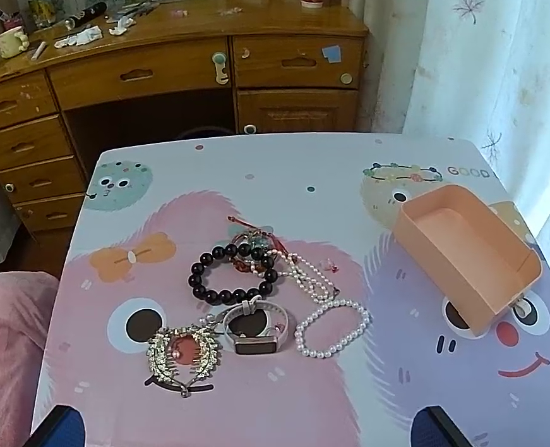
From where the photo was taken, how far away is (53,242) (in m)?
1.310

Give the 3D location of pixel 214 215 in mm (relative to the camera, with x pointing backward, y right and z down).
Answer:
(-511, -80, -12)

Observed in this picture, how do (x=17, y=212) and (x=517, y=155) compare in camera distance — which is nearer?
(x=517, y=155)

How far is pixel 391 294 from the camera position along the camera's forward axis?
16.80 inches

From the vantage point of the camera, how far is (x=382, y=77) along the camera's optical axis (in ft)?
2.927

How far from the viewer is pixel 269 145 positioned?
0.622 m

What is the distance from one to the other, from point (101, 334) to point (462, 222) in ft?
1.612

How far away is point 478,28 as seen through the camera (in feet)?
1.844

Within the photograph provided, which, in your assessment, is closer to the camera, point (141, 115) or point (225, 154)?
point (225, 154)

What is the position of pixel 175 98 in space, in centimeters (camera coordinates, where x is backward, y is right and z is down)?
(-111.5, -29.1, -38.9)

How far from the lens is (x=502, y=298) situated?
0.419 m

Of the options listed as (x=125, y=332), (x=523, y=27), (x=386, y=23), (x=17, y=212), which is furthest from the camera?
(x=17, y=212)

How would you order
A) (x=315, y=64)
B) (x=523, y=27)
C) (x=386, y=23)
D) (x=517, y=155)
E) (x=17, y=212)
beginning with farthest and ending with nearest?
(x=17, y=212), (x=315, y=64), (x=386, y=23), (x=517, y=155), (x=523, y=27)

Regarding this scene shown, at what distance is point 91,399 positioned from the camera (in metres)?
0.332

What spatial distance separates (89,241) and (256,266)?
0.232 meters

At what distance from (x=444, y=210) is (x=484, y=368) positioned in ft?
0.775

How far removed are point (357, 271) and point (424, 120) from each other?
0.423 meters

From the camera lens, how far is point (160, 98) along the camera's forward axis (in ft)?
3.702

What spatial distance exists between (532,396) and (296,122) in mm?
922

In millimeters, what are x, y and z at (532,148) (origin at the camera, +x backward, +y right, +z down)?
(-497, 392, -134)

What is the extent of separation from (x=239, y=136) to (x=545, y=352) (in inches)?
21.76

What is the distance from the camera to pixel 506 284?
43.4 cm

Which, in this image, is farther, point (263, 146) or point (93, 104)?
point (93, 104)
